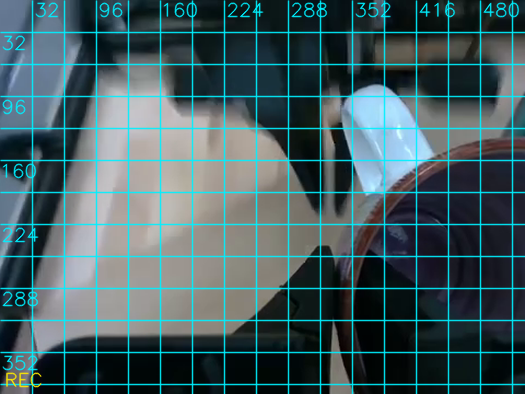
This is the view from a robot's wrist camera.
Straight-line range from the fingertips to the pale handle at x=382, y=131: 4.1 cm.
